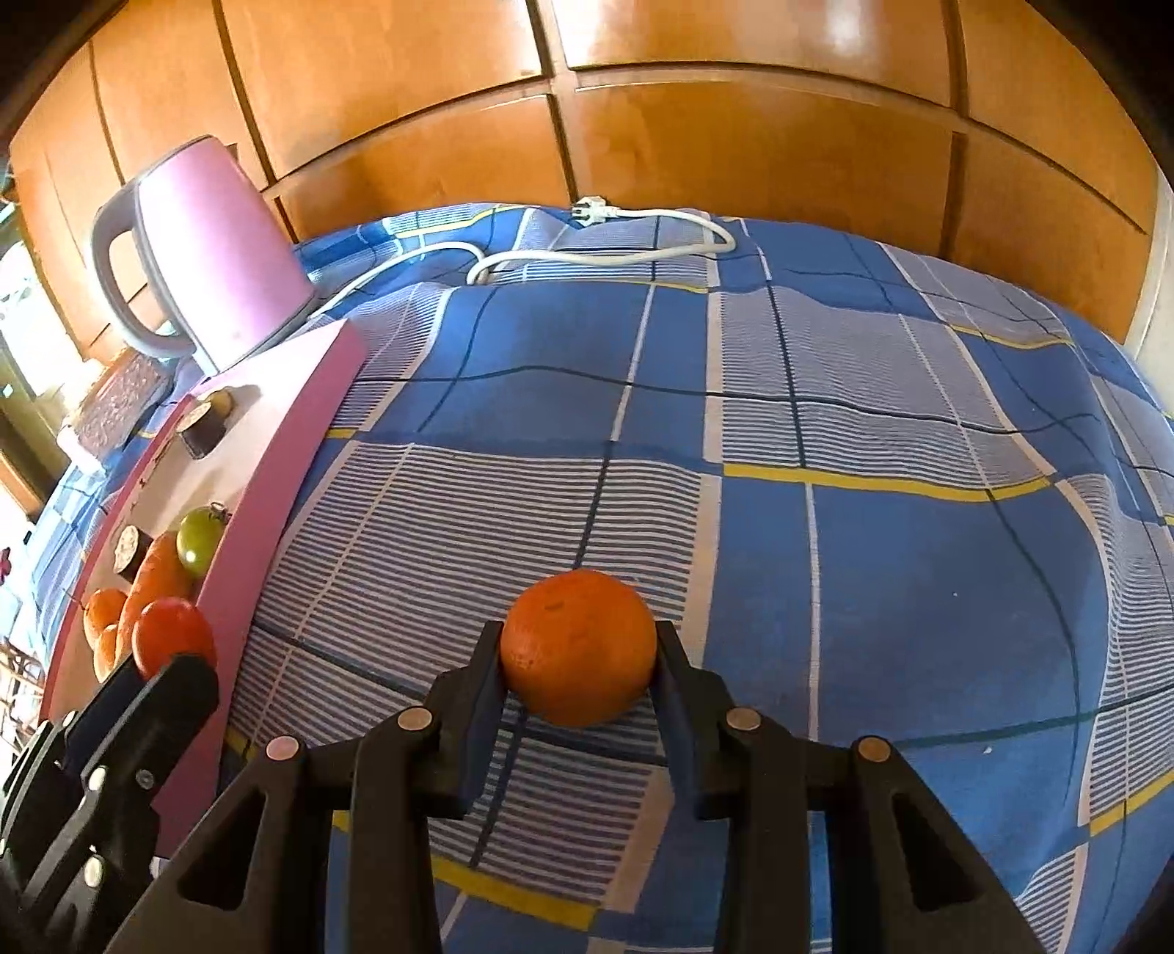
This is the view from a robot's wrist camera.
Since the pink kettle won't move, the blue checked cloth located at (886, 485) must go to the left in the image to meet it.
The way the blue checked cloth located at (886, 485) must go, vertically in the frame, to land at the pink kettle is up.
Vertical direction of the pink kettle from the orange located at (580, 634) in the frame: up
If the orange located at (580, 634) were picked up and set down at the blue checked cloth located at (886, 485), it would have traveled across the image to the right.
